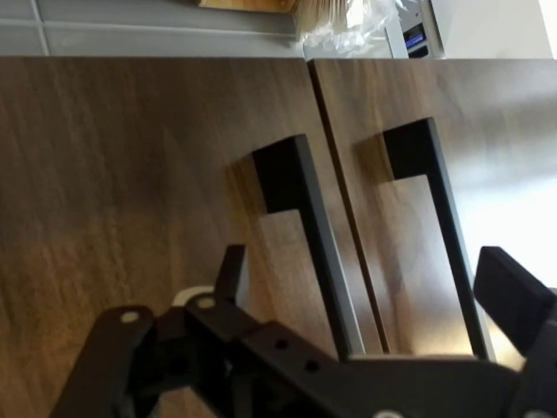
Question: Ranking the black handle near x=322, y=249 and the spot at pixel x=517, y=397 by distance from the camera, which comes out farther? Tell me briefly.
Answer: The black handle near x=322, y=249 is further.

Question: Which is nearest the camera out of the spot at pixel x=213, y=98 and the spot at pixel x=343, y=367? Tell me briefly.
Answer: That's the spot at pixel x=343, y=367.

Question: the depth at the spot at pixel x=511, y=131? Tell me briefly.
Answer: 39.3 cm.

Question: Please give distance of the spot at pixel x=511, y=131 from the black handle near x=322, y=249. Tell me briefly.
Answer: It's about 29.2 cm.

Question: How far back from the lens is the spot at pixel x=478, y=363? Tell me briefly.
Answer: Approximately 9.5 cm.

